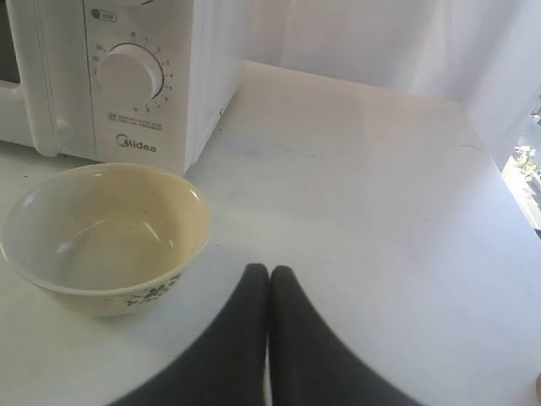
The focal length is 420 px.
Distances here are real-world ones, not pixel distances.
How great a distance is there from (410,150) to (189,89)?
307mm

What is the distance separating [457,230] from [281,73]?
39.6cm

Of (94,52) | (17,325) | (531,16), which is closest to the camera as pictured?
(17,325)

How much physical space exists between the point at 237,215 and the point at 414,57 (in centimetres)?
49.3

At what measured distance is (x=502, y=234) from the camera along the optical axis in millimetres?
405

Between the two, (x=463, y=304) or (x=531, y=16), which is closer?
(x=463, y=304)

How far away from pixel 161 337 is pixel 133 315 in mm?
25

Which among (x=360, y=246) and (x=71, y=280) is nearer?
(x=71, y=280)

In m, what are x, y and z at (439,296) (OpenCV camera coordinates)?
(0.132, 0.087, 0.327)

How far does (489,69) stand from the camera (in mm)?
698

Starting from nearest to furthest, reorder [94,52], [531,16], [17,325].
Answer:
1. [17,325]
2. [94,52]
3. [531,16]

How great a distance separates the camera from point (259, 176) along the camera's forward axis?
1.411ft

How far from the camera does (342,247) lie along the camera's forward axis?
1.174 feet

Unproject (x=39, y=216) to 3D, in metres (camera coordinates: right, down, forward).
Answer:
(-0.154, 0.021, 0.282)

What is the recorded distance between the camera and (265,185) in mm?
418

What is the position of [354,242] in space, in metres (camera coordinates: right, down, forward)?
(0.075, 0.050, 0.366)

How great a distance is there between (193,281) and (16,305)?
0.370 ft

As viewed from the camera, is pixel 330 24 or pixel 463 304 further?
pixel 330 24

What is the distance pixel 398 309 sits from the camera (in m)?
0.311

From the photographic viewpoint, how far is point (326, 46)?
28.21 inches

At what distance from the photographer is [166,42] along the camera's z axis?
311 millimetres

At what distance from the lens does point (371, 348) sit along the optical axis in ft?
0.921

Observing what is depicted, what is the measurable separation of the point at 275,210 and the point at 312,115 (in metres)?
0.223
